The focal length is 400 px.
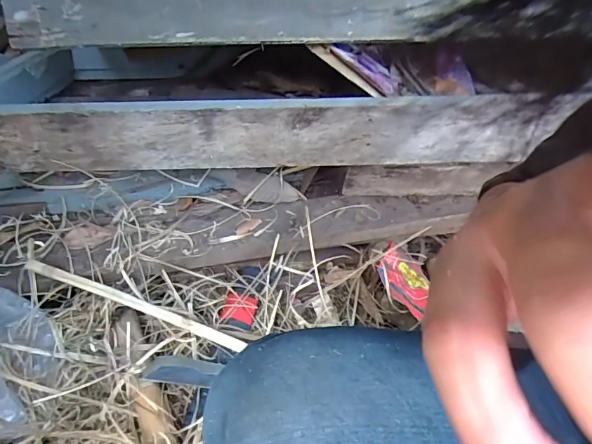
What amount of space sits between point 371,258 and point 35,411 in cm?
63.4

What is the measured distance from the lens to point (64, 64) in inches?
38.23

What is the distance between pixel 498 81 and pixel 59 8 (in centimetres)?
97.9

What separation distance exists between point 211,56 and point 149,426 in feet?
3.031

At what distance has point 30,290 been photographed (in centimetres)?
67.9

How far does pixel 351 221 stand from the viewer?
0.832 meters

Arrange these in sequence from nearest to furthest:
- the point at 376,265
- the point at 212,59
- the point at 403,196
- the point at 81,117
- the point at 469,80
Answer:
the point at 81,117, the point at 376,265, the point at 403,196, the point at 469,80, the point at 212,59

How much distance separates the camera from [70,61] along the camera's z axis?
3.251ft

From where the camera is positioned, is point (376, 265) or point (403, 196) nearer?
point (376, 265)

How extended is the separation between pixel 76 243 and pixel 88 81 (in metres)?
0.623

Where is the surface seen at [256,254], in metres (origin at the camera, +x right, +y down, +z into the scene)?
(-0.076, 0.063, 0.770)

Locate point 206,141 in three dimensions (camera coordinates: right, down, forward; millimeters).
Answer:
(-152, -135, 665)

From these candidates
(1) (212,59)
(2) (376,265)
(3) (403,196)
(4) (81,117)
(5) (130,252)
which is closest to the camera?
(4) (81,117)

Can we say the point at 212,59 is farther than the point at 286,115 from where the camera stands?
Yes

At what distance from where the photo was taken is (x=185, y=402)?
2.125 feet

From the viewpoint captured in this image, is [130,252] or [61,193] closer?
[130,252]

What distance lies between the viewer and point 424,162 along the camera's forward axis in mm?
747

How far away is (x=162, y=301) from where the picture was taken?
769mm

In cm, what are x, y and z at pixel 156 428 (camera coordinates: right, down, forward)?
(-20.4, 30.2, 57.3)

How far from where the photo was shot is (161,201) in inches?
32.98

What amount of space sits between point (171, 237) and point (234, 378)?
55.3cm

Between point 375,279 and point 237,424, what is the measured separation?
647mm

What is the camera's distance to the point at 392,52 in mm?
1000
